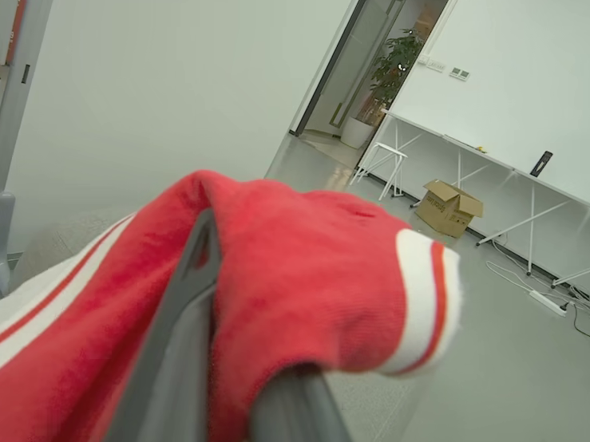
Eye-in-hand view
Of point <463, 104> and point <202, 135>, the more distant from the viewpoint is point <463, 104>.
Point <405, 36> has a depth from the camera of 5.0 metres.
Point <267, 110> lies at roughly 1.3 metres from the camera.
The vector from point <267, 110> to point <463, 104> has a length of 3.4 metres.
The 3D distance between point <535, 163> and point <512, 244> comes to 0.9 metres.
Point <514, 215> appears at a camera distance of 4.4 metres.
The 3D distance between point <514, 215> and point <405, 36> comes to 2.4 metres.
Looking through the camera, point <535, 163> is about 3.9 metres away.
